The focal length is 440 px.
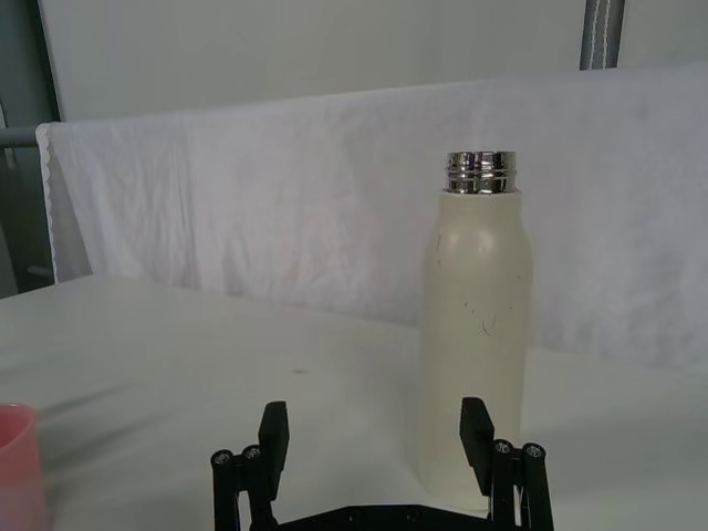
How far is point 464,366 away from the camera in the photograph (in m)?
0.25

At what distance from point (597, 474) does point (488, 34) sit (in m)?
0.67

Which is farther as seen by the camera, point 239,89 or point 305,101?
point 239,89

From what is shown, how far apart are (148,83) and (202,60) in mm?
193

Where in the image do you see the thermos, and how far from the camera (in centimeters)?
(477, 331), 24.5 centimeters

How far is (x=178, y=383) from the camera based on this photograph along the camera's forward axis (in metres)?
0.46

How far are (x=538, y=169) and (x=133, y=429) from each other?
0.52m

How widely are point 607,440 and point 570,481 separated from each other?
67 millimetres

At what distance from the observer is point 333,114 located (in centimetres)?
62.8

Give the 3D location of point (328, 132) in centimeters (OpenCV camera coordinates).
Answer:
(-4.4, -20.6, 63.9)

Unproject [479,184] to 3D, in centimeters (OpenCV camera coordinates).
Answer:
(6.7, -4.9, 24.1)

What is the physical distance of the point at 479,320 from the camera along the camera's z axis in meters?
0.24

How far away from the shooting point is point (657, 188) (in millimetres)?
484

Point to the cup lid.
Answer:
[18, 464]

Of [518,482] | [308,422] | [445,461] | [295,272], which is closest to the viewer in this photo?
[518,482]

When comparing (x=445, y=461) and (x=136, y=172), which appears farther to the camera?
(x=136, y=172)

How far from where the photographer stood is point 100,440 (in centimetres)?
37.1

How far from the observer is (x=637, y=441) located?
0.34m

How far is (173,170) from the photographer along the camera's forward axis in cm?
79.9
